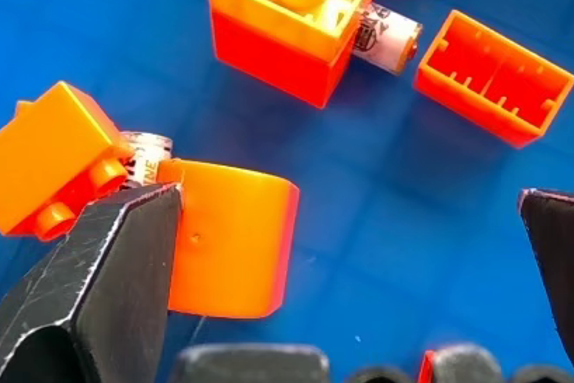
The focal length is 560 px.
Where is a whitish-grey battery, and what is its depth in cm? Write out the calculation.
Location: (388, 37)
Opposite edges: (375, 65), (398, 14)
Size in the image = √((398 − 375)² + (65 − 14)²) = 56 px
Physical size ≈ 1.4 cm
Distance = focal length × physical size ÷ size in the image = 560 × 1.4 ÷ 56 = 14.0 cm
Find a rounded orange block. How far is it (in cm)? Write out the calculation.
Location: (239, 216)
Opposite edges: (208, 314), (231, 167)
Size in the image = √((231 − 208)² + (314 − 167)²) = 149 px
Physical size ≈ 3.1 cm
Distance = focal length × physical size ÷ size in the image = 560 × 3.1 ÷ 149 = 11.7 cm
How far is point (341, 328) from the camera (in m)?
0.141
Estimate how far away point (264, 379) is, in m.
0.051
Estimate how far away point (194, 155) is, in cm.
14.8
